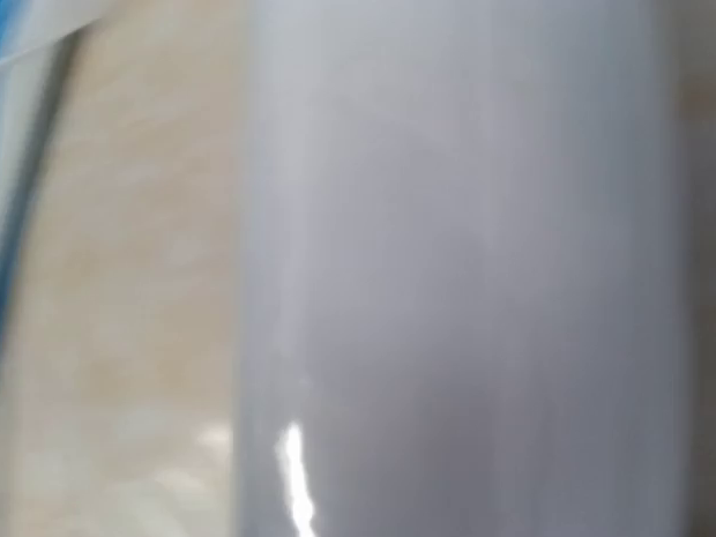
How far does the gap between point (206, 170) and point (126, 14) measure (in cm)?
8.9

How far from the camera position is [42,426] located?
21.1cm

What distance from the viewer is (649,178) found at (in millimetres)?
101

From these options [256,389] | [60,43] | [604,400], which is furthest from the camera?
[60,43]

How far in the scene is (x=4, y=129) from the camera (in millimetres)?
236

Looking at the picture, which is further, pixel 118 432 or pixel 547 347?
pixel 118 432

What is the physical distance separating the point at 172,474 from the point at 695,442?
0.454ft

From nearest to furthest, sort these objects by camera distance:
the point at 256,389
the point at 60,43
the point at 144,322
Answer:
1. the point at 256,389
2. the point at 144,322
3. the point at 60,43

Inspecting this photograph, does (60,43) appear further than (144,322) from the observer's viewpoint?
Yes

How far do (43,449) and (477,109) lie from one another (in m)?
0.202

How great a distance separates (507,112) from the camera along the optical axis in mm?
118

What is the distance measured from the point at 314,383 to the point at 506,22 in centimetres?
9.3

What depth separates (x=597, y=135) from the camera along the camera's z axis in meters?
0.107

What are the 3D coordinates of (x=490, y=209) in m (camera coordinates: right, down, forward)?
(0.027, -0.012, 0.118)

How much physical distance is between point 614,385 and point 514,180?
0.145ft

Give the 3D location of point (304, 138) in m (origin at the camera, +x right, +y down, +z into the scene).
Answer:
(-0.014, -0.033, 0.149)

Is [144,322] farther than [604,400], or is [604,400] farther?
[144,322]

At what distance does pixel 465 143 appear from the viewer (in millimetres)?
123

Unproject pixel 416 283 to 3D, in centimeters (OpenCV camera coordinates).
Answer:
(1.2, 0.3, 12.5)

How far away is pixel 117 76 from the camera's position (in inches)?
7.99

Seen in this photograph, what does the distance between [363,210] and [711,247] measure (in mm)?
75

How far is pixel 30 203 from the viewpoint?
231 mm

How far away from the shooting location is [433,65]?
0.130 m
